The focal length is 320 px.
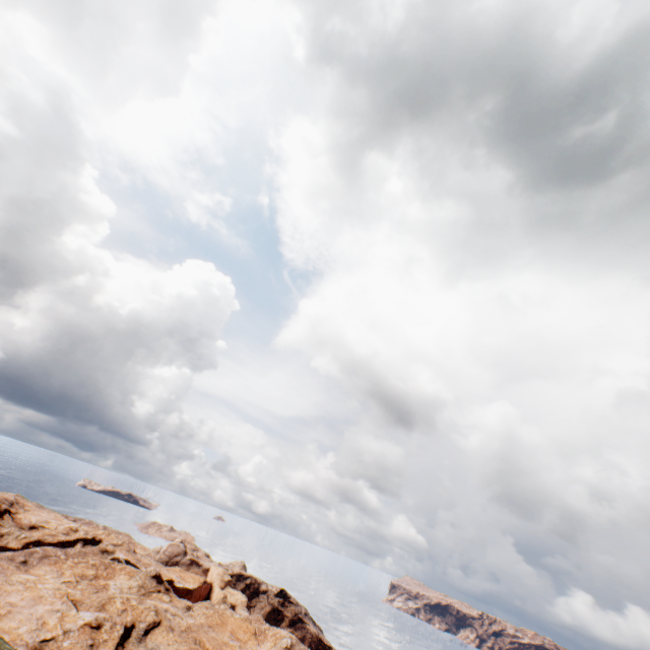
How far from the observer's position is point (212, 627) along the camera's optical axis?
44.6 m

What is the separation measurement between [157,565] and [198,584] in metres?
10.6

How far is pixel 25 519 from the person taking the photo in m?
62.4

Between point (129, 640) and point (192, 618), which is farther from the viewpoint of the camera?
point (192, 618)

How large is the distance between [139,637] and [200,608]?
23.5 m

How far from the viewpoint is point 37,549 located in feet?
154

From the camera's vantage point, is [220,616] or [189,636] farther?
[220,616]

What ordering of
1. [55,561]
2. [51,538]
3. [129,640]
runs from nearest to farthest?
[129,640]
[55,561]
[51,538]

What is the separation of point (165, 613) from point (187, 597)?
105ft

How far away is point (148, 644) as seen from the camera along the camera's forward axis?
1400 inches

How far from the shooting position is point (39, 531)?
202 ft

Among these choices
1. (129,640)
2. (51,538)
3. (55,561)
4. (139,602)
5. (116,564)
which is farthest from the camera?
(51,538)

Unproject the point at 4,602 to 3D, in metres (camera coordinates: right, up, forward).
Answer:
(-31.80, -27.56, 32.25)

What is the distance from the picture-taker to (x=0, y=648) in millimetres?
26125

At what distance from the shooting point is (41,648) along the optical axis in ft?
96.0

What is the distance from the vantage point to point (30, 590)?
35844mm

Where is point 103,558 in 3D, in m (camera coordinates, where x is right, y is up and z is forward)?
(-37.11, -38.97, 54.34)

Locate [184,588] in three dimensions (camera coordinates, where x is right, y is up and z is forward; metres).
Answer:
(-28.13, -52.71, 65.00)

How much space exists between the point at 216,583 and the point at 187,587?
40.5ft

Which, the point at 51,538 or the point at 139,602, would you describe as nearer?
the point at 139,602

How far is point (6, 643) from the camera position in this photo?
27.5m

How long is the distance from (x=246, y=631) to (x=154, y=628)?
49.5 feet

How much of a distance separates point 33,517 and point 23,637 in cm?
4864
